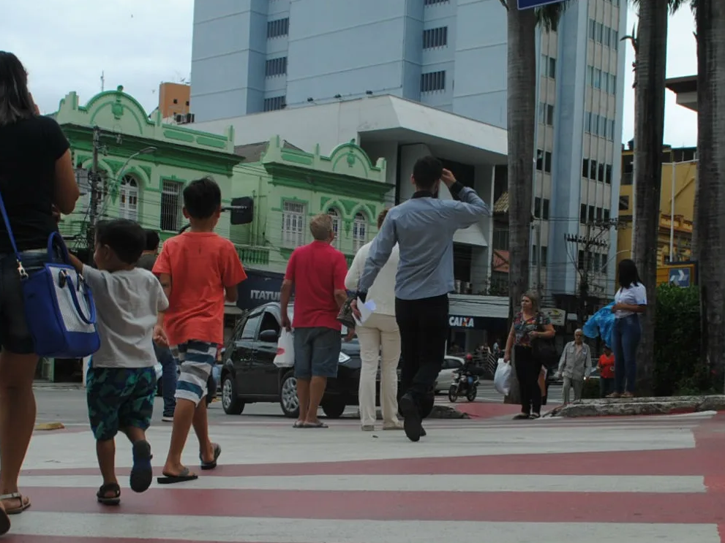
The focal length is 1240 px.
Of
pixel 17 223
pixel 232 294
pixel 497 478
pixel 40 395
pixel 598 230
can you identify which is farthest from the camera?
pixel 598 230

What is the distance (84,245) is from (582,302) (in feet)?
105

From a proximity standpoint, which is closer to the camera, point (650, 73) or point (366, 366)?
point (366, 366)

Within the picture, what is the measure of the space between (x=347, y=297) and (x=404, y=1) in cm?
6804

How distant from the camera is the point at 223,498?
554 cm

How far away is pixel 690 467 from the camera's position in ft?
19.7

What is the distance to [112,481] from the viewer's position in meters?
5.38

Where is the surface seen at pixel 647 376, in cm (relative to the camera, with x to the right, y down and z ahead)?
(417, 154, 1801)

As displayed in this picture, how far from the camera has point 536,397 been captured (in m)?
15.4

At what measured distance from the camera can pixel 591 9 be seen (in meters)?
79.4

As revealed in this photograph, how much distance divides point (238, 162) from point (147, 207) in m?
5.36

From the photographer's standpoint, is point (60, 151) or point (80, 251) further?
point (80, 251)

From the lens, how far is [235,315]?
51427 mm

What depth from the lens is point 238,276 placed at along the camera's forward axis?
694 cm

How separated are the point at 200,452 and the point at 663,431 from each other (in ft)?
12.0

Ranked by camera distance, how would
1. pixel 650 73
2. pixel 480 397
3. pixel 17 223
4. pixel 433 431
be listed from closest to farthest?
pixel 17 223 < pixel 433 431 < pixel 650 73 < pixel 480 397

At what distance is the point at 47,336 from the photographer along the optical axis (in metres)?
4.72

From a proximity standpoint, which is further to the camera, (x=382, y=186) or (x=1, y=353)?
(x=382, y=186)

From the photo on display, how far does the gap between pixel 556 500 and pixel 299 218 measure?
49498 millimetres

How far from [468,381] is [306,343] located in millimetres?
21260

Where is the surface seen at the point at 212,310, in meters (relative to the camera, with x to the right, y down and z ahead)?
(-0.81, 0.21, 6.68)

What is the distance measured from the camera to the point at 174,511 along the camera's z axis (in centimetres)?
519

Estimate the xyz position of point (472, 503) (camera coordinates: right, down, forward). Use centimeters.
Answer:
(45, 96, 509)
